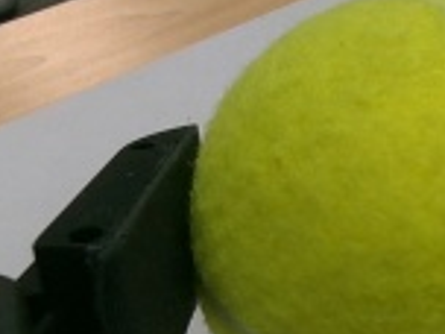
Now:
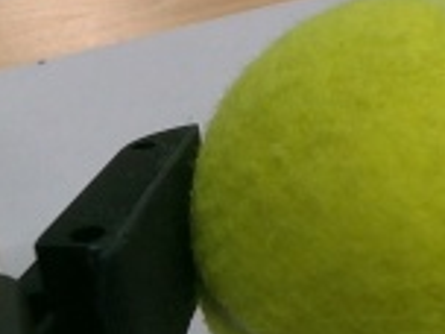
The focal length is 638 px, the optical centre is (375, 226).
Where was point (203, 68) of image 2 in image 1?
[88, 152]
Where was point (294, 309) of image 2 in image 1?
moved
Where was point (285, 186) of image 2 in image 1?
moved
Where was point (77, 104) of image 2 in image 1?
out of view
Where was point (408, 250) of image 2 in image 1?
moved
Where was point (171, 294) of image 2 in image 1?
on the gripper
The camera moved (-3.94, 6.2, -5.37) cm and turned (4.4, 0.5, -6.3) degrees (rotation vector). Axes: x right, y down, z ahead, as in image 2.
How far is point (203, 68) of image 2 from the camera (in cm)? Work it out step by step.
Same point in image 1: (88, 152)
Lens distortion: small
With the camera's turn undone = (88, 152) rotated by (-4.4, -0.5, 6.3) degrees = (91, 170)
Disparity in x = 91 - 203 = -112 px
Pixels from centre = 91 - 375 = -284 px
Depth = (focal length * move right - pixels from centre * move ahead) / disparity = (638 * (-3.94) - (-284) * (-5.37)) / (-112) = (-2513.72 - 1525.08) / (-112) = -4038.8 / (-112) = 36.1 cm
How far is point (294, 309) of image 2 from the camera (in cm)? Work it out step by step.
Same point in image 1: it moved, so can't triangulate
Estimated depth ≈ 8.3 cm
